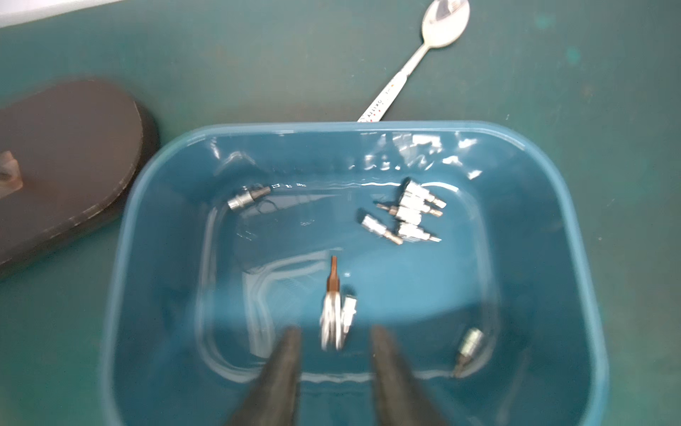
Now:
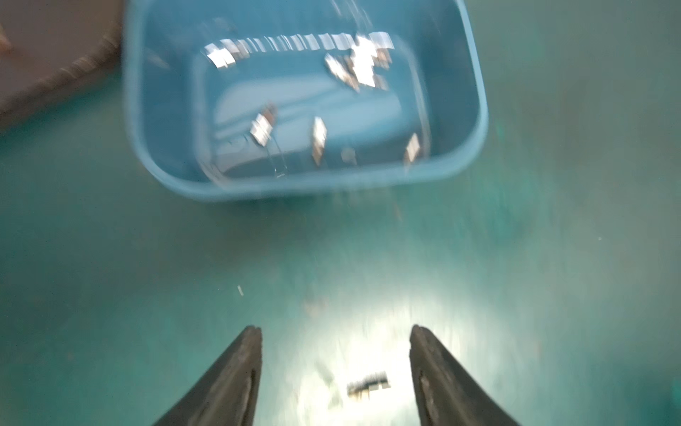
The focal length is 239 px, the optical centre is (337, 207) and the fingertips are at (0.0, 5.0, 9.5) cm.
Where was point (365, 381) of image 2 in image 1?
out of view
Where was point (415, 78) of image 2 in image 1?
[479, 233]
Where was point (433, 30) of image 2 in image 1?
[512, 199]
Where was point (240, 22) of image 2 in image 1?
[267, 169]
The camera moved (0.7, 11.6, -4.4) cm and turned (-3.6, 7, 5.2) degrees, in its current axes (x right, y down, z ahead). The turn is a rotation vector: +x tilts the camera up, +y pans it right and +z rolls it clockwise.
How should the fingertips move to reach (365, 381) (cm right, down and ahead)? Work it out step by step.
Same point in image 1: out of view, so can't triangulate
Depth by eye: about 19.7 cm
Right of the camera: about 2.3 cm
Down from the camera: about 13.4 cm
Offset = (right, down, depth) - fingertips = (2.3, 13.4, 19.7) - (0.0, 5.0, 9.5) = (2.3, 8.4, 10.2) cm
Is that point where the fingertips would close? no
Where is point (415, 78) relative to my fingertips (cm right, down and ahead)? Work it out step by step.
Same point in image 1: (479, 233)
Lens distortion: small, but non-square pixels can throw off triangulation
Depth by eye: about 23.2 cm
Right of the camera: about 7.6 cm
Down from the camera: about -11.7 cm
Offset = (right, down, depth) - fingertips = (7.6, -11.7, 23.2) - (0.0, 5.0, 9.5) = (7.6, -16.7, 13.7) cm
Is that point where the fingertips would close? no
